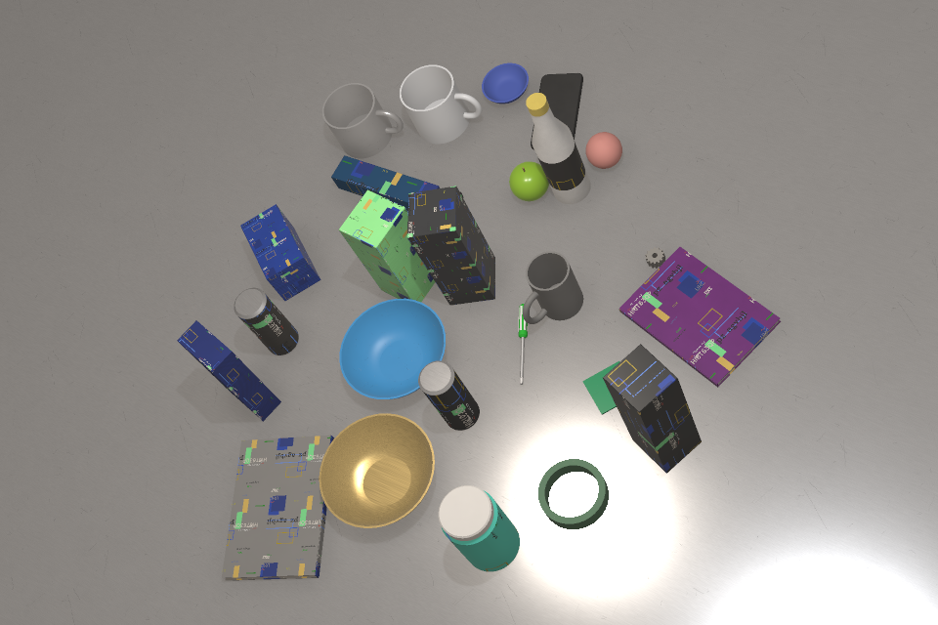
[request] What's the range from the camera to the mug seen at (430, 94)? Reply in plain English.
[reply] It's about 2.32 meters away.
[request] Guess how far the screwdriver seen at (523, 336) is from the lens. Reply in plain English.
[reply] It's about 2.07 meters away.
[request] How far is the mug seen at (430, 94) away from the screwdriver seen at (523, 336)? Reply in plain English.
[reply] Looks like 0.49 meters.
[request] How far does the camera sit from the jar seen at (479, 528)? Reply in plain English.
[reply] I'd estimate 1.80 meters.
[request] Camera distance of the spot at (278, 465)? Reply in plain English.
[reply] Close to 2.08 meters.
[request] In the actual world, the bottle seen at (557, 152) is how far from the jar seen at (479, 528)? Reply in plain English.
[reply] 0.58 meters
